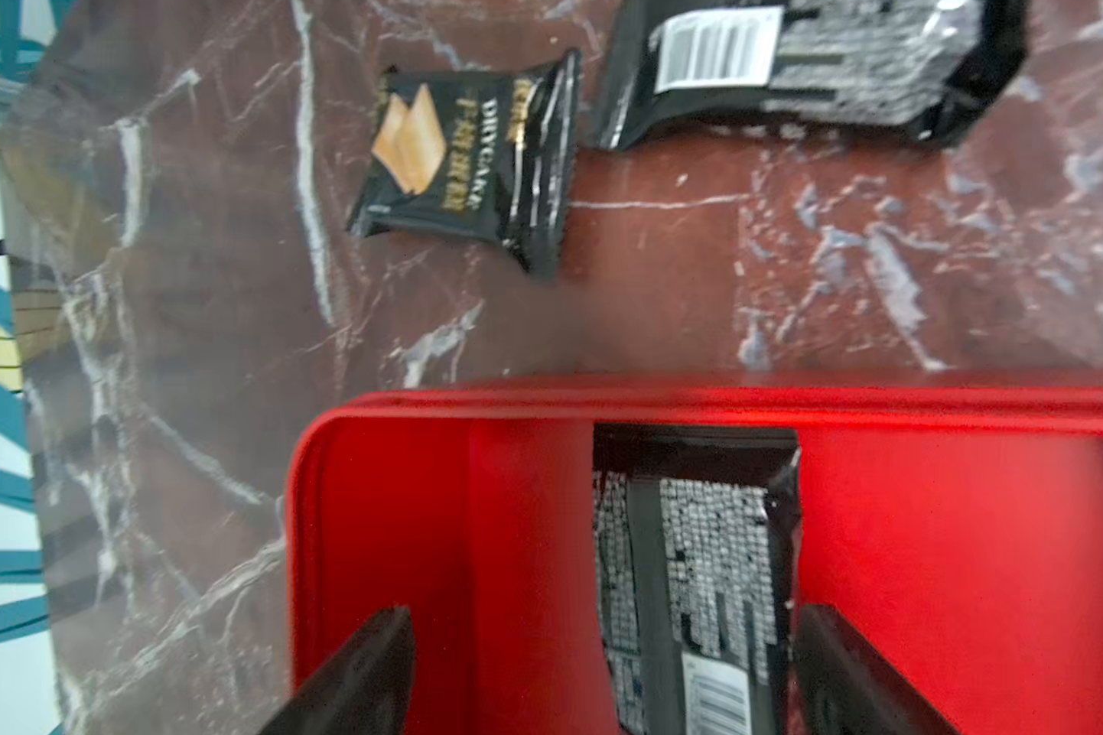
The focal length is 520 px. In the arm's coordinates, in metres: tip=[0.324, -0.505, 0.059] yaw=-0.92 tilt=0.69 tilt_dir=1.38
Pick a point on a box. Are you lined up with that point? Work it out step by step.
Box: pixel (981, 556)
Going straight down, the gripper lands at: (639, 590)
Error right in the image ≈ 0.063 m
Error up in the image ≈ 0.010 m
Image right, in the arm's axes = (cos(yaw), sin(yaw)) = (cos(-0.92), sin(-0.92)) = (0.606, -0.796)
Image up, in the arm's axes = (-sin(yaw), cos(yaw)) = (0.796, 0.606)
Move = error right × image right + error up × image up = 0.063 × (0.606, -0.796) + 0.010 × (0.796, 0.606) = (0.046, -0.044) m
New position = tip + move = (0.324, -0.505) + (0.046, -0.044) = (0.370, -0.549) m
Distance to move = √(0.046² + (-0.044)²) = 0.064 m
Lined up (within 0.02 m)? 0.064 ≥ 0.02, so no
